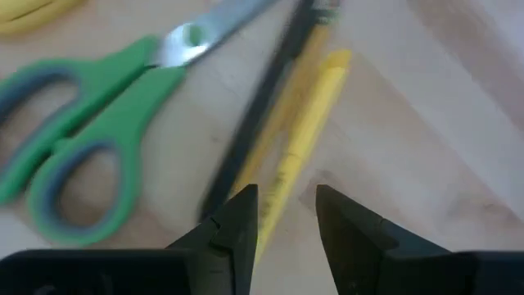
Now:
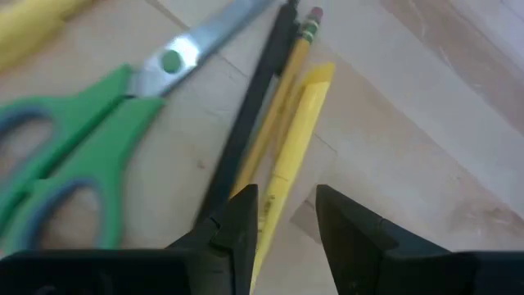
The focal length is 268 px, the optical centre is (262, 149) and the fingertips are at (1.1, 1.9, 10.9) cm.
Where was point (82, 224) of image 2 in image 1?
[100, 184]
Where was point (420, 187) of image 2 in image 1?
[423, 178]
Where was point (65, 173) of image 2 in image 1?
[85, 136]
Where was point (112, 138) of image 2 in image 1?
[133, 105]
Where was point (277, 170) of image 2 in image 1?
[288, 149]
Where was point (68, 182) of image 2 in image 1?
[87, 145]
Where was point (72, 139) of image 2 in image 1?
[95, 103]
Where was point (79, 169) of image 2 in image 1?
[98, 133]
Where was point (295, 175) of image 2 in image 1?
[306, 155]
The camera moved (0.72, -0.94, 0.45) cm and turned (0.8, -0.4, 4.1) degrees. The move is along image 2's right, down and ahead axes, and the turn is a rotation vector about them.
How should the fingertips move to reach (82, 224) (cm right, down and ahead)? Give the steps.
In image 1: (100, 184)
Lens distortion: small
Corrected for the turn = (100, 184) rotated by (-0.8, 0.4, -4.1) degrees = (105, 199)
Parallax in y = 199 - 224 = -25 px
Pixels from centre = 199 - 149 = 50 px
Depth = (focal length * move down - pixels from centre * move ahead) / parallax = (268 * (-0.94) - 50 * 0.45) / (-25) = (-251.92 - 22.5) / (-25) = -274.42 / (-25) = 11.0 cm
Right of the camera = (x - centre x) * depth / focal length = (82 - 262) * 11.0 / 268 = -7.4 cm
Down from the camera = (y - centre y) * depth / focal length = (224 - 149) * 11.0 / 268 = 3.1 cm
Offset = (right, down, depth) - fingertips = (-7.4, 3.1, 11.0) - (1.1, 1.9, 10.9) = (-8.5, 1.2, 0.1) cm
Between the fingers? no
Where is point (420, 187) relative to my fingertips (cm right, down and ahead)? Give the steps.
In image 1: (423, 178)
Lens distortion: small
Corrected for the turn = (423, 178) rotated by (-0.8, 0.4, -4.1) degrees = (428, 170)
Parallax in y = 170 - 187 = -17 px
Pixels from centre = 170 - 149 = 21 px
Depth = (focal length * move down - pixels from centre * move ahead) / parallax = (268 * (-0.94) - 21 * 0.45) / (-17) = (-251.92 - 9.45) / (-17) = -261.37 / (-17) = 15.4 cm
Right of the camera = (x - centre x) * depth / focal length = (420 - 262) * 15.4 / 268 = 9.1 cm
Down from the camera = (y - centre y) * depth / focal length = (187 - 149) * 15.4 / 268 = 2.2 cm
Offset = (right, down, depth) - fingertips = (9.1, 2.2, 15.4) - (1.1, 1.9, 10.9) = (8.0, 0.3, 4.5) cm
Between the fingers? no
